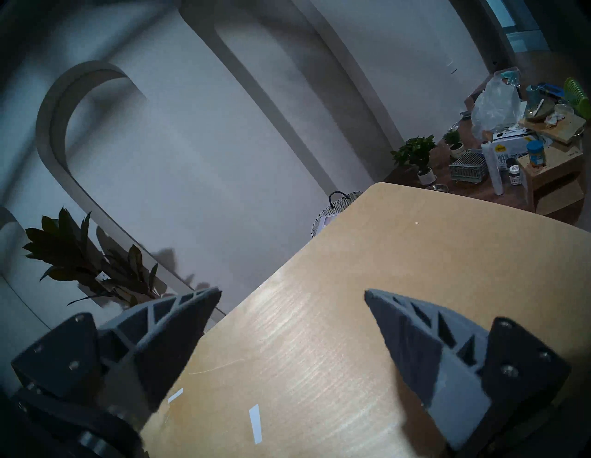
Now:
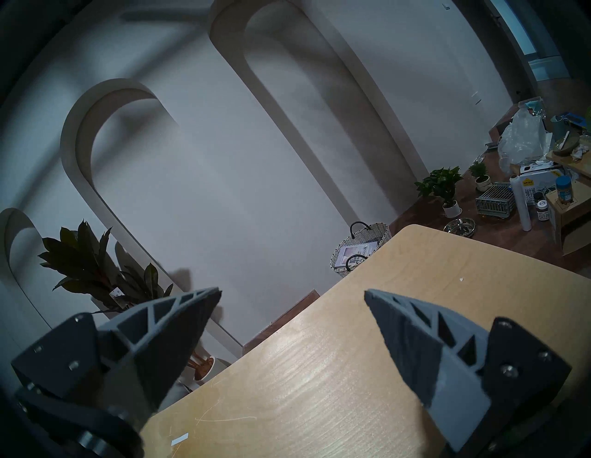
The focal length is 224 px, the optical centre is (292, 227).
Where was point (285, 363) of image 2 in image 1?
[268, 310]
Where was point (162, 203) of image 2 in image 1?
[139, 184]
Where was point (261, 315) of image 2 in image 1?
[247, 289]
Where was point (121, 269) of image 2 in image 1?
[104, 253]
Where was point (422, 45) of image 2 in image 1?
[396, 15]
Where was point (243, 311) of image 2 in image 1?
[230, 285]
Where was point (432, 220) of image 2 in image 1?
hidden
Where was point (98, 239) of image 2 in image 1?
[79, 225]
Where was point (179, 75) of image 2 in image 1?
[149, 52]
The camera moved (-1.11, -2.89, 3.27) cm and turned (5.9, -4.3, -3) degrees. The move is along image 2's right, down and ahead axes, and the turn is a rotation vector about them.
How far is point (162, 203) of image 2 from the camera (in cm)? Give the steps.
Same point in image 1: (139, 184)
Lens distortion: too large to triangulate
Estimated depth ~ 155.4 cm
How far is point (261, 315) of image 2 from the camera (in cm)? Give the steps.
Same point in image 1: (247, 289)
Lens distortion: small
With the camera's turn undone = (247, 289) rotated by (-5.9, 4.3, 3) degrees = (259, 312)
Shift in y = 312 - 315 = -3 px, too small to triangulate
Estimated depth ~ 182.4 cm
